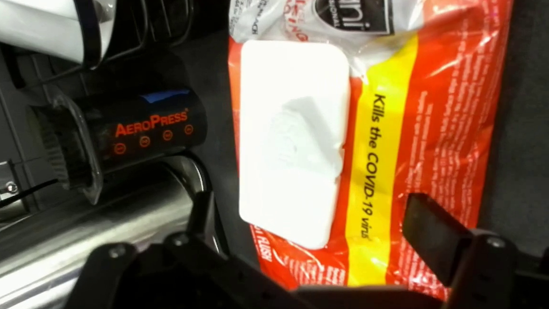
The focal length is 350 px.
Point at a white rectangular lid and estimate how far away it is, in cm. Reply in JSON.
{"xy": [292, 133], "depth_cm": 17.6}
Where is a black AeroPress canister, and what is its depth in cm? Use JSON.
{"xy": [145, 123], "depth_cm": 30.8}
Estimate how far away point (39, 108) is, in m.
0.34
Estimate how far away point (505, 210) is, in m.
0.17
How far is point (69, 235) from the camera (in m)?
0.33
